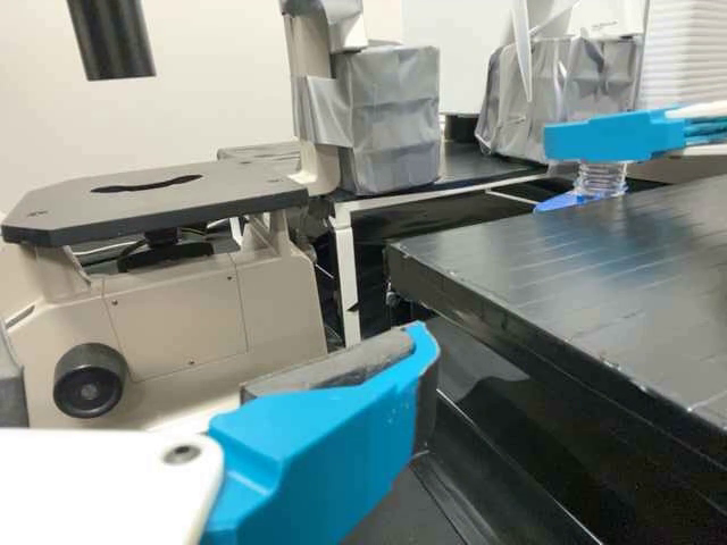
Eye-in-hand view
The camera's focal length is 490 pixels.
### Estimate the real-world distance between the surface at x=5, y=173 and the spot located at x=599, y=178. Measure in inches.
40.2 in

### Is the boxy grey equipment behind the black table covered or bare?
Covered in grey wrapping

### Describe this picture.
A blue gripper jaw is in front of a beige microscope-like instrument with a flat black stage, while another blue gripper is by a clear ridged plastic container near a black table and equipment wrapped in grey material.

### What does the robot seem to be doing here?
It seems to be handling a small clear plastic container near a microscope-like instrument in a lab.

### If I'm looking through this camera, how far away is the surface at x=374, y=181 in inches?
16.2 in

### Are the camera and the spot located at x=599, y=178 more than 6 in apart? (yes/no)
yes

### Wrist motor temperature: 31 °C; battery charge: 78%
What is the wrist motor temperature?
The wrist motor temperature is 31 °C.

